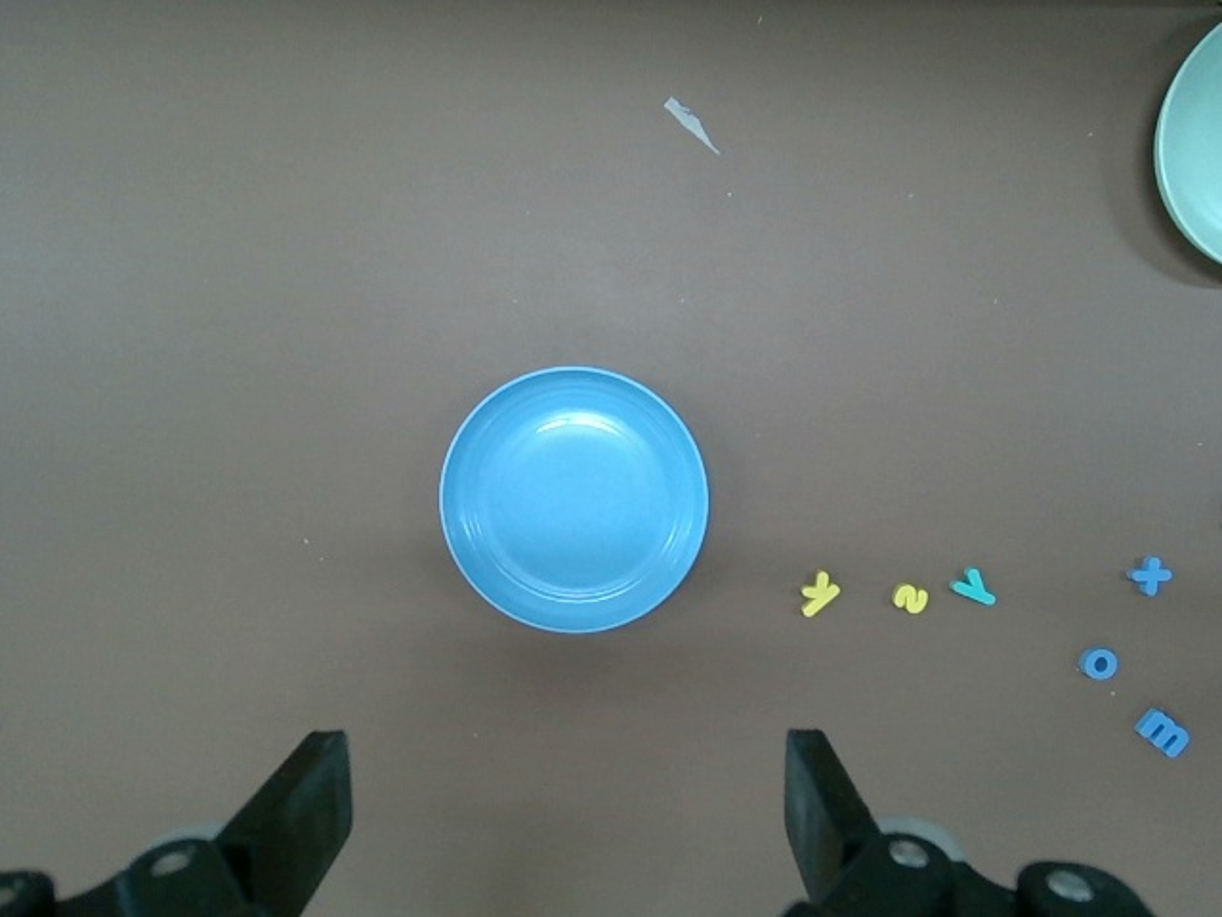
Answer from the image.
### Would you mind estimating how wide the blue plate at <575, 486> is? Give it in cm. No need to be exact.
20

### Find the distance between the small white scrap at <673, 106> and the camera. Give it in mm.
543

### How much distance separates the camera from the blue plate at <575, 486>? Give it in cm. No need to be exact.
56

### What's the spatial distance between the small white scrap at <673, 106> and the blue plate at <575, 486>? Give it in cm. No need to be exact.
29

